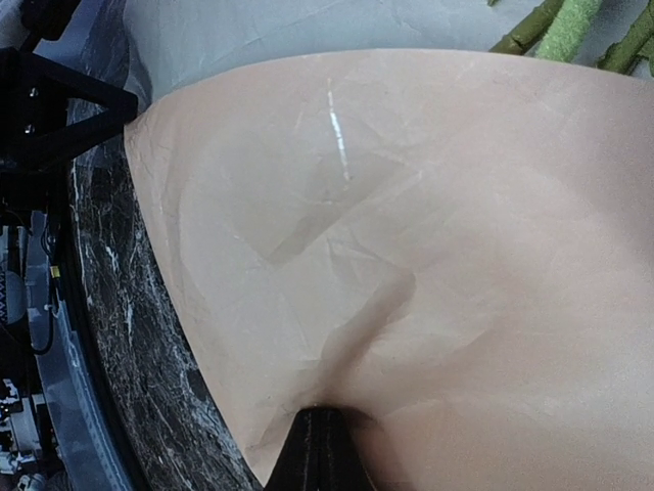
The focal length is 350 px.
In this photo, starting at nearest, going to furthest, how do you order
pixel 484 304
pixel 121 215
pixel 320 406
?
pixel 484 304 < pixel 320 406 < pixel 121 215

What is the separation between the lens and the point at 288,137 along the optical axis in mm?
106

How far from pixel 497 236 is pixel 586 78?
0.132 ft

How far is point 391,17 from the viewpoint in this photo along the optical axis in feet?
0.277

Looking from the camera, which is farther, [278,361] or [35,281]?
[35,281]

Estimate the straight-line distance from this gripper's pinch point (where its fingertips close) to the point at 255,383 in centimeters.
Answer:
2.6

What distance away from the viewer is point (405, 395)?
0.080 meters

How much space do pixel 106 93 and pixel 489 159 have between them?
195mm

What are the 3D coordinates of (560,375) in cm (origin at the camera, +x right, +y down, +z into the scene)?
(5.2, 2.8, 5.9)

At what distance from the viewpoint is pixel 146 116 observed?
16.2cm

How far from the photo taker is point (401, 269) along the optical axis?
0.268 ft

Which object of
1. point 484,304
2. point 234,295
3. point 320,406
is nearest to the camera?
point 484,304

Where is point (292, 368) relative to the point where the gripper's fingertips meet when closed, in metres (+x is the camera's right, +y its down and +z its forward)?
(-0.008, -0.016, 0.005)

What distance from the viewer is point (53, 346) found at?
0.365 metres

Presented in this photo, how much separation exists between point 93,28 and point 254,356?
492mm

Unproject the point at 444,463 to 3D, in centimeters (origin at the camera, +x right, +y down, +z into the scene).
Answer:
(3.2, 5.4, 7.2)

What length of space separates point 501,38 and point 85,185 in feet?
1.052

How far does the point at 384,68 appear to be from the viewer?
0.085m

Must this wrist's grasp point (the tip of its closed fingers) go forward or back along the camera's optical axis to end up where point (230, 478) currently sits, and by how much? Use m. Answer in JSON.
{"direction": "forward", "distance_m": 0.036}

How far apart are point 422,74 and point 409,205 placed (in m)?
0.034

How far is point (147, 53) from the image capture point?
189 mm

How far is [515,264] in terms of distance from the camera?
0.066m

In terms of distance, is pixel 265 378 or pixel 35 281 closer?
pixel 265 378

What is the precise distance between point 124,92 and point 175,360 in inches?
5.92

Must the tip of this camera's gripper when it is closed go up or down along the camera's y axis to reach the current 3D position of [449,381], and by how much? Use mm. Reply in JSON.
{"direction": "up", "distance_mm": 20}

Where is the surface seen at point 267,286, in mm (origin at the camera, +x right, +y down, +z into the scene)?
(-16, 13, 109)

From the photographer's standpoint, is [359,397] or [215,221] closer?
[359,397]
